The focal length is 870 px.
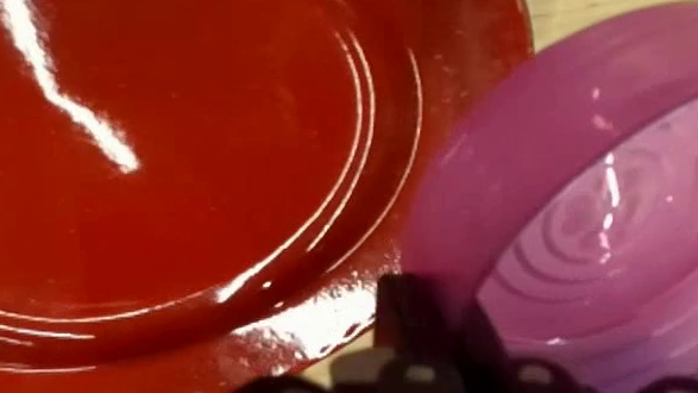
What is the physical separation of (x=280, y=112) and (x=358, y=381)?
0.157 m

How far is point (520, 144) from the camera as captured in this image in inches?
6.04

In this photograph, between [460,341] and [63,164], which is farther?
[63,164]

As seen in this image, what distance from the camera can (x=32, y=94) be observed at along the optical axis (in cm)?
23.9

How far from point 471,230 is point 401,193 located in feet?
0.521

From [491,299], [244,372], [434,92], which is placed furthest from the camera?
[244,372]

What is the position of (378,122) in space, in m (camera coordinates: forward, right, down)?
(0.292, 0.009, -0.024)

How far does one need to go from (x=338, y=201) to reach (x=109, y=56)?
107mm

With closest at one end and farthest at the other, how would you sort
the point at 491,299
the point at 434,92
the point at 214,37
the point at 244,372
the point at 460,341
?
the point at 460,341, the point at 491,299, the point at 214,37, the point at 434,92, the point at 244,372

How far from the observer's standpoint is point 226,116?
0.272m

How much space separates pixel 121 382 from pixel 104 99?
0.129m

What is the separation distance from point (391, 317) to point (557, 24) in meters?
0.180

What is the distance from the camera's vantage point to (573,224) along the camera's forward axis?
20.3 centimetres

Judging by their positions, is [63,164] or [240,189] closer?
[63,164]

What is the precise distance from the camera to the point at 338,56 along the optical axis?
10.54 inches

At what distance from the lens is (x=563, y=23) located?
305 mm

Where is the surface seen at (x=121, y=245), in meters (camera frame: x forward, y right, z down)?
(0.294, -0.078, 0.017)

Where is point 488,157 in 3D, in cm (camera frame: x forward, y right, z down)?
(16.0, 2.5, -0.7)

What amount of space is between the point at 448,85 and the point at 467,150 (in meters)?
0.112

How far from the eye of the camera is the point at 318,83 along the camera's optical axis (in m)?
0.275

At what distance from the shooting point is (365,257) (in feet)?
1.080

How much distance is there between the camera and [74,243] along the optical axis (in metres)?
0.285

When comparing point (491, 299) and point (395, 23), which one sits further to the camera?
point (395, 23)
